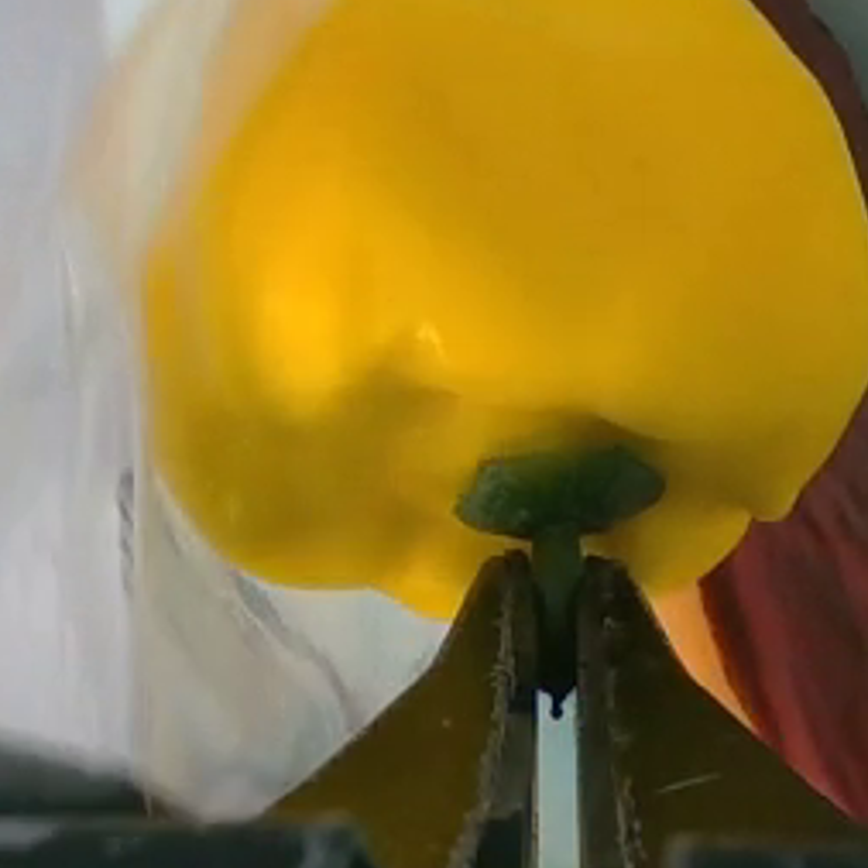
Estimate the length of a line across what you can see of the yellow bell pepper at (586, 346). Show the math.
True size ≈ 7.0 cm
Opposite edges: (259, 86), (787, 507)
Apparent size = √((787 − 259)² + (507 − 86)²) = 675 px
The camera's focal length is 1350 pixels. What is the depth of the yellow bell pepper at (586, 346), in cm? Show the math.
Distance from the camera = focal length × true size / apparent size = 1350 × 7.0 / 675 = 14.0 cm
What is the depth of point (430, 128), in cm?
12.7
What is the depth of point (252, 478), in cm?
13.6
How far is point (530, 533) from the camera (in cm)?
13.6
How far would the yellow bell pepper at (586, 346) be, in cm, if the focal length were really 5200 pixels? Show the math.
Distance from the camera = focal length × true size / apparent size = 5200 × 7.0 / 675 = 53.9 cm
